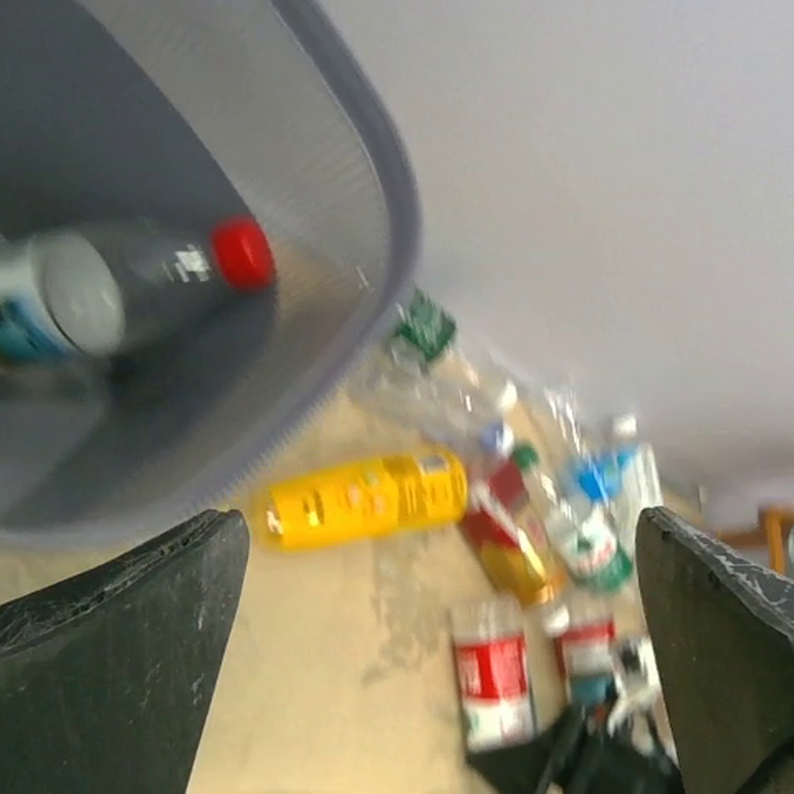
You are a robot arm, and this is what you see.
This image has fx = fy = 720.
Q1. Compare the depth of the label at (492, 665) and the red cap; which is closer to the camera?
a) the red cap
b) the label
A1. a

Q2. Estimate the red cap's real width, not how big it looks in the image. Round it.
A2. 0.03 m.

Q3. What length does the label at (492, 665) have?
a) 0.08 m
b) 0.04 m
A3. a

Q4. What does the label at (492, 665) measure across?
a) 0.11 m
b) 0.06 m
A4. b

